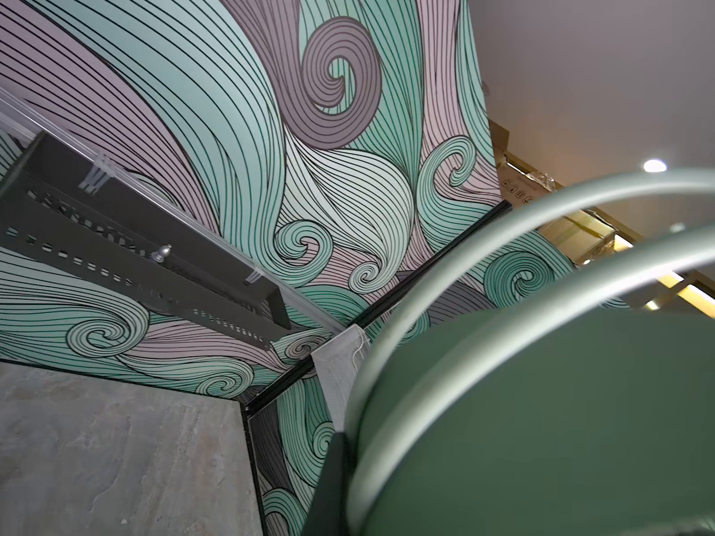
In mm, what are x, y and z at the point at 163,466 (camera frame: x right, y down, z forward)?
(-403, 386, 606)

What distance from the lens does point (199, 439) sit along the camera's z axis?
715mm

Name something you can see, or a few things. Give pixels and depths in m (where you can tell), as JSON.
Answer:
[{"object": "grey marbled tabletop", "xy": [91, 441], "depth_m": 0.530}, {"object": "pale mint green headset", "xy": [578, 418]}, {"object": "black perforated metal shelf", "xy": [113, 241]}]

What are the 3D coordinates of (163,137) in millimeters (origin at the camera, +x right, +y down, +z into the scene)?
(-274, -172, 422)

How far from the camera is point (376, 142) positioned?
0.568 meters

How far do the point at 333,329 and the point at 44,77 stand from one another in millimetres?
679

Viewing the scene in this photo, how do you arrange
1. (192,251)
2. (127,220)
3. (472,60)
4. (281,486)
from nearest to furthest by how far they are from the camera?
(127,220) < (192,251) < (472,60) < (281,486)

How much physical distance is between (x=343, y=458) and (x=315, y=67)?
19.46 inches

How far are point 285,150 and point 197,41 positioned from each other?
0.171 m

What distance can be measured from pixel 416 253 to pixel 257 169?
473 millimetres

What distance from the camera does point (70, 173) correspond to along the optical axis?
368 mm

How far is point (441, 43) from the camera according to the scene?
509 millimetres

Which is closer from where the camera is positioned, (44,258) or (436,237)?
(44,258)

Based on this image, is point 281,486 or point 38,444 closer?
point 38,444

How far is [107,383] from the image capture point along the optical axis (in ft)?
2.017

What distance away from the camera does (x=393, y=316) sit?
0.082 m

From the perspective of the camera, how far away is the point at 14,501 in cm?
40.9

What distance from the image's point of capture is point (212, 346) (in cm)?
73.3
